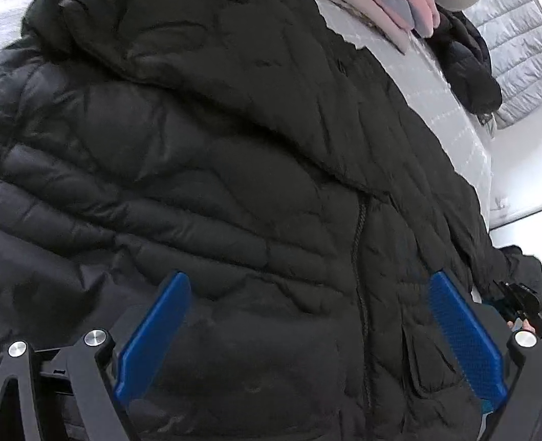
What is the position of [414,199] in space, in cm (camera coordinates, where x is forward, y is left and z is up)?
(35.6, -17.3, 2.3)

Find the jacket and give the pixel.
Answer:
(218,159)

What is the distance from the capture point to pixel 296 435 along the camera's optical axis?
0.14m

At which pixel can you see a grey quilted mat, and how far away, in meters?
(530, 57), 1.149 meters

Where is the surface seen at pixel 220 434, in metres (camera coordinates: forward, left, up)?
(0.121, 0.026, -0.099)

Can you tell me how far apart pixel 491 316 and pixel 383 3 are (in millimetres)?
703

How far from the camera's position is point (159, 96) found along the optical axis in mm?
166

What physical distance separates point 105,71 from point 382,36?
0.69 metres

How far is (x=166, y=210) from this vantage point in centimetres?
16.0

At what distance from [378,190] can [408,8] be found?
0.56m

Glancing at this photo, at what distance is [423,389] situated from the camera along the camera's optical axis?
250 mm

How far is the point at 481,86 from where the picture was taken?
0.96m

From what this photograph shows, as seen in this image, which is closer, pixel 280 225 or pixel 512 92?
pixel 280 225

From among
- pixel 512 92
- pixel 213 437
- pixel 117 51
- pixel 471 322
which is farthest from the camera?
pixel 512 92

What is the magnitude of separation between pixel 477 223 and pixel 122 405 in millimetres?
640

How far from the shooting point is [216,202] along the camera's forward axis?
0.18 m

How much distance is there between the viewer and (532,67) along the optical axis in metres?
1.17

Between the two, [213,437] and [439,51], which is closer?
[213,437]

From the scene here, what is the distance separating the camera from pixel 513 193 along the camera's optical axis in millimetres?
1688
